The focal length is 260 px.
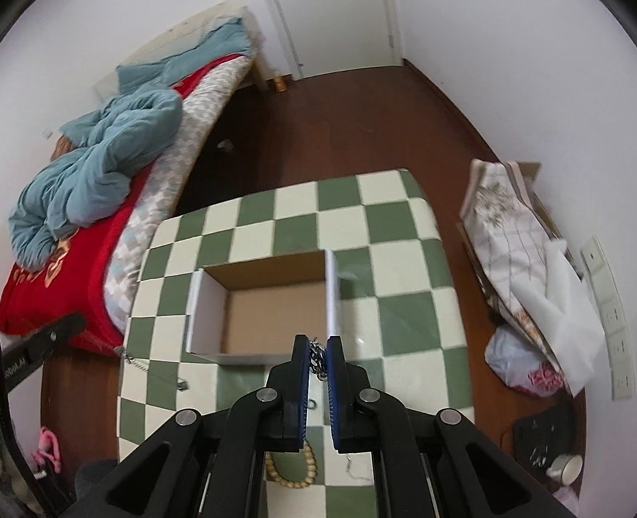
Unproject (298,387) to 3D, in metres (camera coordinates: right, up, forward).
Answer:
(-0.007, -0.043, 0.080)

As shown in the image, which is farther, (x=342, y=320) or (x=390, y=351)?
(x=342, y=320)

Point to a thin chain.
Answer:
[348, 468]

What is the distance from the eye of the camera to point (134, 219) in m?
0.56

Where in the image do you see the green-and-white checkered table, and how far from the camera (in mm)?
(404, 311), 325 mm

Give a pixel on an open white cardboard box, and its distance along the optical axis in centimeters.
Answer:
[200, 311], 32.1 centimeters

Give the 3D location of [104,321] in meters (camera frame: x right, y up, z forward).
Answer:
(-0.508, -0.138, 0.454)

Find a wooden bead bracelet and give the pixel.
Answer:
(294, 473)

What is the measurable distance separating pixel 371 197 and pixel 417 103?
141.0 centimetres

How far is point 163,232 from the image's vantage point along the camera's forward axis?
52.2cm

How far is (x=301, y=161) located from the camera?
125.3 cm

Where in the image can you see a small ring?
[311,404]

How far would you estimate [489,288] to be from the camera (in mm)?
611

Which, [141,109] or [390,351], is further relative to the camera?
[141,109]

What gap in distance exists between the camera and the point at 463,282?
0.78 meters

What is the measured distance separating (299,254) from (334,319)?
0.312ft

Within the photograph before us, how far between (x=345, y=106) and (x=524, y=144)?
3.712ft

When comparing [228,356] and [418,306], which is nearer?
[228,356]

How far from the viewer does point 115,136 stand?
456 millimetres

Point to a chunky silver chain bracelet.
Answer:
[317, 358]

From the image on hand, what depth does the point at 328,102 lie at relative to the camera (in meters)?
1.56

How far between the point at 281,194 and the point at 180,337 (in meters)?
0.31

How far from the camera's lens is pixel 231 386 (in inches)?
12.58
